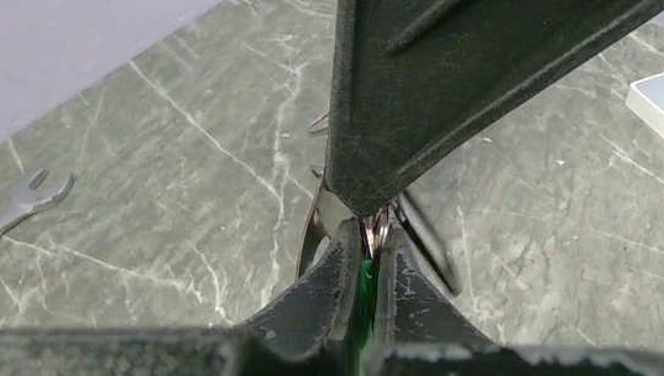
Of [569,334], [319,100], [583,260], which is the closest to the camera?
[569,334]

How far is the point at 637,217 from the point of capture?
0.380m

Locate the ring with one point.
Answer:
(376,231)

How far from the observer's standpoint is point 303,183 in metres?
0.465

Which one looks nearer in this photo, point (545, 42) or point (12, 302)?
point (545, 42)

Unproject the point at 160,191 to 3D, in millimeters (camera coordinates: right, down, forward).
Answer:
(-147, 2, 488)

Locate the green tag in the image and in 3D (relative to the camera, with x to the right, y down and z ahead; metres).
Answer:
(369,287), at (0.007, 0.018, 0.100)

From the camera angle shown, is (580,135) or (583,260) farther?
(580,135)

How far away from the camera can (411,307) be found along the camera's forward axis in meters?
0.087

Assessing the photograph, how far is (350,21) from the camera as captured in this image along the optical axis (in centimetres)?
10.1

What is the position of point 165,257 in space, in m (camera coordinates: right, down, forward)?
(-0.127, 0.054, 0.435)

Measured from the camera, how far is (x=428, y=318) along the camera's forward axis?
0.082 metres

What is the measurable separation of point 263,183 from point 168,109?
0.538 ft

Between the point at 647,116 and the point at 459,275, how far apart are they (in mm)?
237

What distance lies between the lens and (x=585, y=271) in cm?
35.9

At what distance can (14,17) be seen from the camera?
0.548m

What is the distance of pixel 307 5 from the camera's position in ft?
2.235

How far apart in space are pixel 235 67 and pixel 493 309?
395 mm

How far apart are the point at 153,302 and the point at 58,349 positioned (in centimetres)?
39.3
